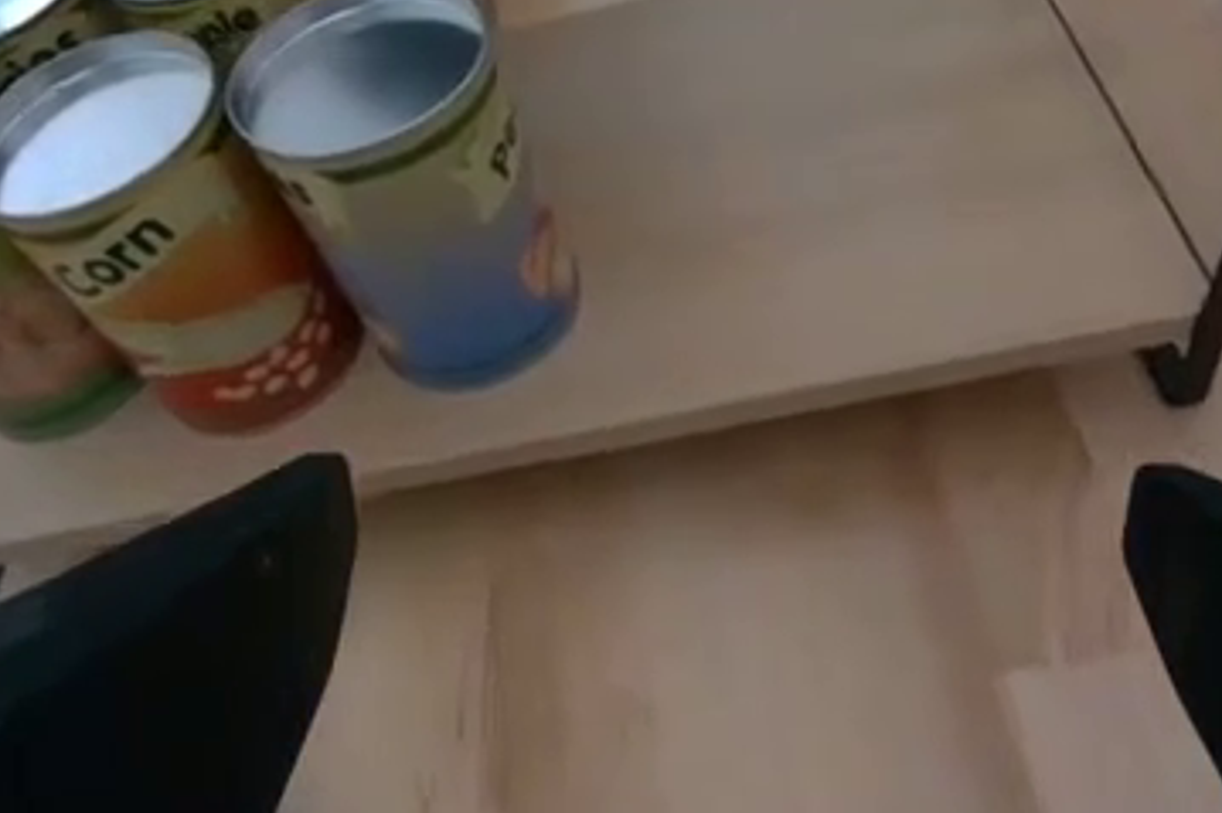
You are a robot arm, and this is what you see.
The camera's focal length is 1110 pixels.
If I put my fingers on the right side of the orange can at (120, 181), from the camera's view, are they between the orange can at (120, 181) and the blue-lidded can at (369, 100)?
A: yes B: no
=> A
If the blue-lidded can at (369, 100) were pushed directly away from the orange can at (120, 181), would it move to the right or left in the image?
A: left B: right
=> B
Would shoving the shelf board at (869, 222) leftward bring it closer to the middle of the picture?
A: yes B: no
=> A
